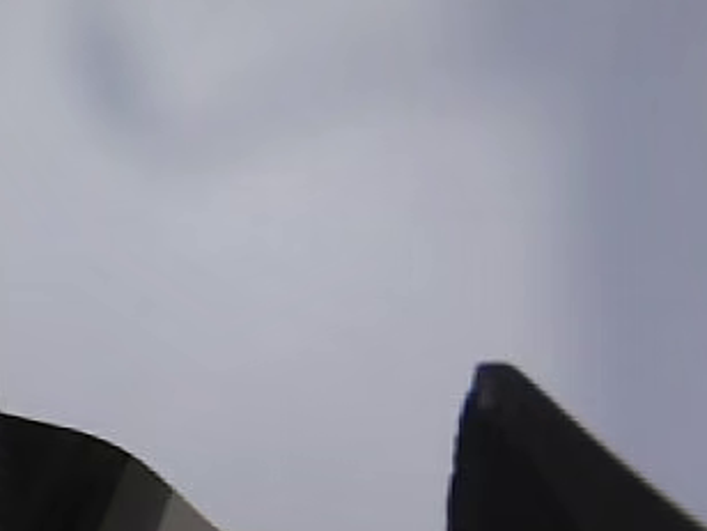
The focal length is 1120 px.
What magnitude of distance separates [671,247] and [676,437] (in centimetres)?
5.2

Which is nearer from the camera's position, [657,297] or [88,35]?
[88,35]

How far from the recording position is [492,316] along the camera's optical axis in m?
0.296

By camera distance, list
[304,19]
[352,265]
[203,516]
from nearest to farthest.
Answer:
[304,19]
[352,265]
[203,516]

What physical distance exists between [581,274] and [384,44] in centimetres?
7.7

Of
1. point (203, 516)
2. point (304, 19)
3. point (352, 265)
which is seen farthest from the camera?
point (203, 516)

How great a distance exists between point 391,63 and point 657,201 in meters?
0.074

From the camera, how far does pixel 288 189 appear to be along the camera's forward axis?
284 mm

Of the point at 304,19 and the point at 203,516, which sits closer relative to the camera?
the point at 304,19

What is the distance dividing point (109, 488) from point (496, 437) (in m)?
0.626

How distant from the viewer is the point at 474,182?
284mm

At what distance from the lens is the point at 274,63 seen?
0.896ft

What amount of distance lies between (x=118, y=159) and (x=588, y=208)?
118 mm

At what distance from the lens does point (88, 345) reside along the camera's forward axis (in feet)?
0.983

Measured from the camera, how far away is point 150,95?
276 millimetres

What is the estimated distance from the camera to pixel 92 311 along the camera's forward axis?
0.972ft

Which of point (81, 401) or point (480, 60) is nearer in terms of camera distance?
point (480, 60)

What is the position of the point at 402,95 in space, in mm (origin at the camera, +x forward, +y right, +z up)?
(276, 12, 42)

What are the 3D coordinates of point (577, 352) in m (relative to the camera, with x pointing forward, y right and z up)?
(0.300, 0.057, -0.022)

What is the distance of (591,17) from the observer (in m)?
0.270

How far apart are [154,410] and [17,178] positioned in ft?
0.240

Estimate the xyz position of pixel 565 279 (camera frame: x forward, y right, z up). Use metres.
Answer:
(0.293, 0.053, -0.003)

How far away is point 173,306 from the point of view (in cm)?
29.6
